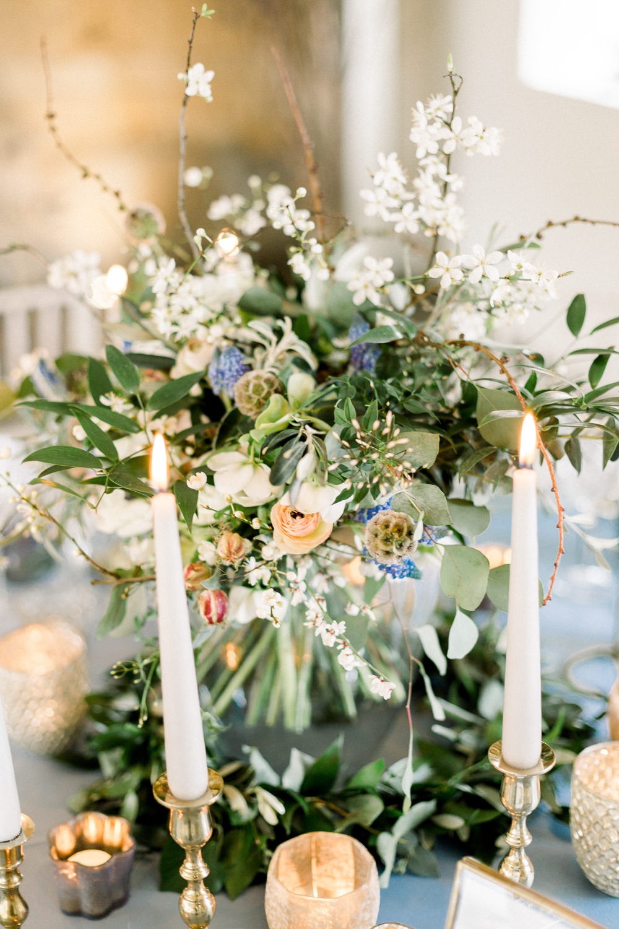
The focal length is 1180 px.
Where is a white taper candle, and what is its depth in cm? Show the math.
Location: (176, 646)
Edge pixels: (160, 434), (190, 799)
Size in the image = √((190 − 160)² + (799 − 434)²) = 366 px
Real size ≈ 21.6 cm
Distance from the camera = focal length × real size / size in the image = 1180 × 21.6 / 366 = 69.6 cm
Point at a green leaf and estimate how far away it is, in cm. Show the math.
Location: (64, 456)
Edge pixels: (26, 455), (100, 462)
Size in the image = √((100 − 26)² + (462 − 455)²) = 74 px
Real size ≈ 5.1 cm
Distance from the camera = focal length × real size / size in the image = 1180 × 5.1 / 74 = 81.3 cm
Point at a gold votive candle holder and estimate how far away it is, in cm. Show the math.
Location: (92, 877)
Edge pixels: (89, 918), (95, 813)
Size in the image = √((95 − 89)² + (918 − 813)²) = 105 px
Real size ≈ 7.6 cm
Distance from the camera = focal length × real size / size in the image = 1180 × 7.6 / 105 = 85.4 cm
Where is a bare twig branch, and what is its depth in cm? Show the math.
Location: (184, 152)
Edge pixels: (195, 10), (195, 259)
Size in the image = 259 − 10 = 249 px
Real size ≈ 19.9 cm
Distance from the camera = focal length × real size / size in the image = 1180 × 19.9 / 249 = 94.3 cm
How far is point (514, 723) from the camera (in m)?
0.718
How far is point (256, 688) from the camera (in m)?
1.087
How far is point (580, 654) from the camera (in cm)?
118.6
